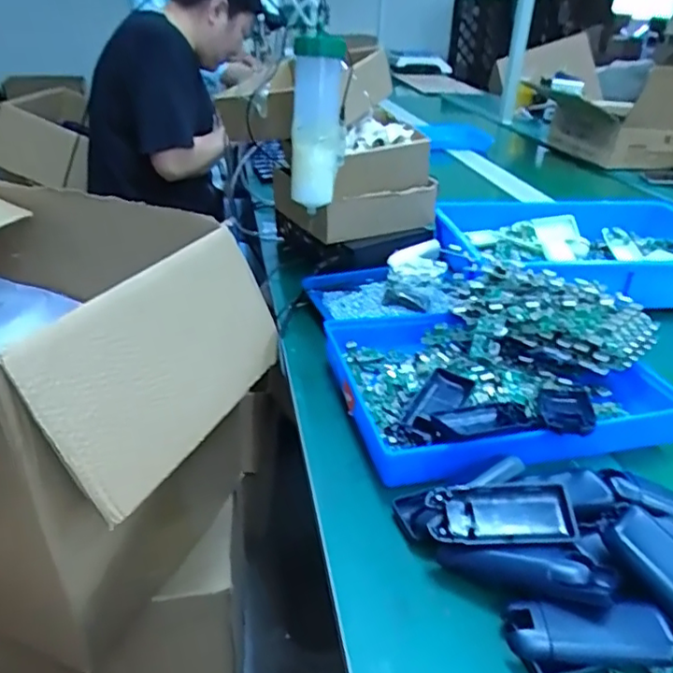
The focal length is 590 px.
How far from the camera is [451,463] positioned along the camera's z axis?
522 mm

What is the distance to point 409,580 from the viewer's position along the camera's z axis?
45.0 centimetres

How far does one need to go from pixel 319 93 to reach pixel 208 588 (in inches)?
25.50

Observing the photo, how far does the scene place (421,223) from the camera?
3.281 ft

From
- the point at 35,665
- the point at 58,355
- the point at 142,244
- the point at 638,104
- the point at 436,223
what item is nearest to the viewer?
the point at 58,355

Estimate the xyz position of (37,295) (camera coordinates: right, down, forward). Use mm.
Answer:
(-477, -65, 948)

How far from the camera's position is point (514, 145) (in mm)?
2598

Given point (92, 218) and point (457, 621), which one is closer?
point (457, 621)

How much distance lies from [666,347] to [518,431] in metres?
0.56

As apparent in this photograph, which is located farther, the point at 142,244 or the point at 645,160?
the point at 645,160

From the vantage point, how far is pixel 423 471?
0.52 meters

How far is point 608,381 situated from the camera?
646 mm

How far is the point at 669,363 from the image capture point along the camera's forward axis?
3.129 ft

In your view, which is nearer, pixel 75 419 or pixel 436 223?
pixel 75 419

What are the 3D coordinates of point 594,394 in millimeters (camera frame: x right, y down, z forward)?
(276, 63, 636)

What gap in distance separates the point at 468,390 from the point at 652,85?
150.7 centimetres

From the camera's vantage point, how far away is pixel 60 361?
49.9cm

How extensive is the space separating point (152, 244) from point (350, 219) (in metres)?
0.30

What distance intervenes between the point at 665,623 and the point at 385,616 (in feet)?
0.61

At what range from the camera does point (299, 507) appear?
4.262ft

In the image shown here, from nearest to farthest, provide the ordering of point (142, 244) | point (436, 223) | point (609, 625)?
1. point (609, 625)
2. point (142, 244)
3. point (436, 223)

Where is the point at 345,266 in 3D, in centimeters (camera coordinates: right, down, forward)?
(1.4, -10.7, 90.9)

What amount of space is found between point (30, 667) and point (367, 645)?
0.60 m
